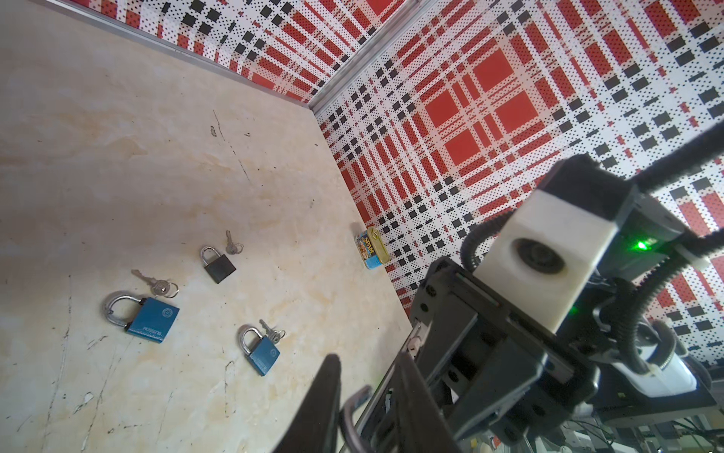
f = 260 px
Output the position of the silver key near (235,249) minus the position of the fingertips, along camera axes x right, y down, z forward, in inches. (-8.2, -0.5, 12.2)
